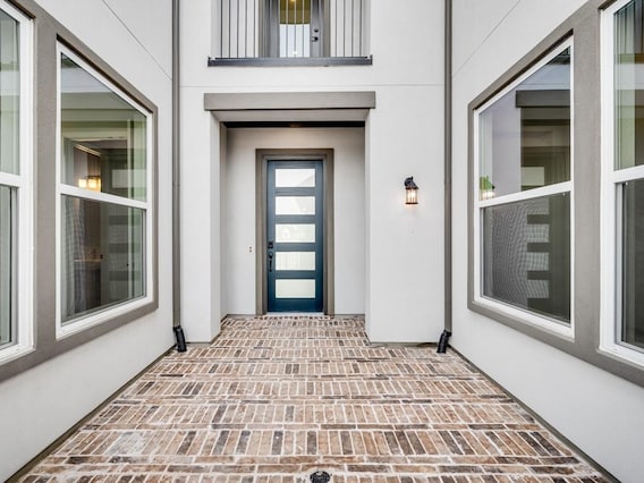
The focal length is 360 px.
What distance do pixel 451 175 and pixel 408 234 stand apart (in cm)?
80

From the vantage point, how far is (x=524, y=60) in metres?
2.72

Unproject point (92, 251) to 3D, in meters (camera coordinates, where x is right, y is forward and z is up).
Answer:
(-1.74, 2.65, -0.07)

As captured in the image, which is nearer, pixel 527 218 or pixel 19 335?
pixel 19 335

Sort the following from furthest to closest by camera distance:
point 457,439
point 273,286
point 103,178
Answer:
point 273,286
point 103,178
point 457,439

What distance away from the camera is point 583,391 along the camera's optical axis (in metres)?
2.17

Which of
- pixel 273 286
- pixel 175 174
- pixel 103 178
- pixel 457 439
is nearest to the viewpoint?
pixel 457 439

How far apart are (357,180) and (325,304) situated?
1970 millimetres

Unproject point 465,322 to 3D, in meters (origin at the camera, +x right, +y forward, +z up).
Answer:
(1.48, 3.76, -0.84)

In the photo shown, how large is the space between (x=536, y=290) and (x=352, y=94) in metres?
2.79

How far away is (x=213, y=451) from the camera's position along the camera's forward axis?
215cm

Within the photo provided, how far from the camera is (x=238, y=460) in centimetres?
206

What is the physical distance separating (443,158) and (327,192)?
1930 mm

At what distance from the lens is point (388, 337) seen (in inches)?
164

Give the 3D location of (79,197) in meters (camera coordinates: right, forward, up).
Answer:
(-1.72, 2.48, 0.31)

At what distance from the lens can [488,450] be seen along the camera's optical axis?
2217 mm

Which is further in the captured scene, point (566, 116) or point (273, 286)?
point (273, 286)

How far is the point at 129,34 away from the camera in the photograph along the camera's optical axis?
3056 mm

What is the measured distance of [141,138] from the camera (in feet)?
11.2

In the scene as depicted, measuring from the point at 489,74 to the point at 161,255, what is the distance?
3.62 meters

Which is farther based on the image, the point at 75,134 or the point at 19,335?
the point at 75,134

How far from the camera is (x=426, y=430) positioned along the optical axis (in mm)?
2429

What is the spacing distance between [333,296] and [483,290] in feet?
8.17
